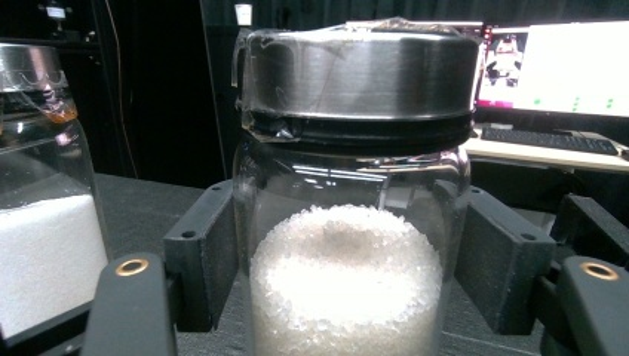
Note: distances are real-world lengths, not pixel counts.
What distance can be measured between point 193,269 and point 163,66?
1.227 m

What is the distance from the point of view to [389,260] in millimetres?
73

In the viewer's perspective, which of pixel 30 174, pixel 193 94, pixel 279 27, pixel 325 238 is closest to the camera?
pixel 325 238

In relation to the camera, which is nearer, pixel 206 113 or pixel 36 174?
pixel 36 174

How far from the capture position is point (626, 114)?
4.551 feet

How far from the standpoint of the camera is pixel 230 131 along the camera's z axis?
1.652m

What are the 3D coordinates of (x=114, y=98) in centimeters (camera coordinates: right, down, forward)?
(-69.6, -28.2, 112.2)

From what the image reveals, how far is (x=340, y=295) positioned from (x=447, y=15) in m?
2.080

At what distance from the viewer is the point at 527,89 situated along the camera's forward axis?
1549mm

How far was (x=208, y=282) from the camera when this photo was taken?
0.253 feet

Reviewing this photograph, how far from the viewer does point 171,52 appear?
109.6cm

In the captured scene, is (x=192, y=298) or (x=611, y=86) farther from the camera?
(x=611, y=86)

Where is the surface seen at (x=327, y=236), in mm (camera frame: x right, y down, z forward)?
(3, 13, 71)

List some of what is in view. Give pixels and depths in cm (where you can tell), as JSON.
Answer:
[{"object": "metal lid", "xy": [356, 70]}, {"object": "jar", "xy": [349, 223]}, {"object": "lit monitor", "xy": [557, 67], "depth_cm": 146.3}]

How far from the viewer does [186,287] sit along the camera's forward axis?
76mm

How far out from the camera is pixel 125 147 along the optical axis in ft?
3.870

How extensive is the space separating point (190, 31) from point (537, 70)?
5.019 ft

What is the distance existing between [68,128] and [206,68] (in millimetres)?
1072
